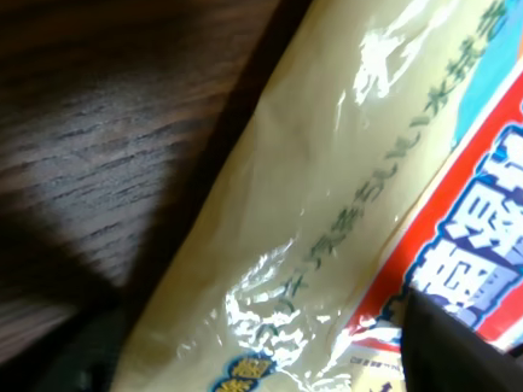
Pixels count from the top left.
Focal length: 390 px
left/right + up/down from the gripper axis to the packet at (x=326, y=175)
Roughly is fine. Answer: 15 millimeters right and 38 millimeters up
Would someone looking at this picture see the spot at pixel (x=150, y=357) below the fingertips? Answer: yes
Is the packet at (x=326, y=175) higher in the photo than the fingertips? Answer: yes
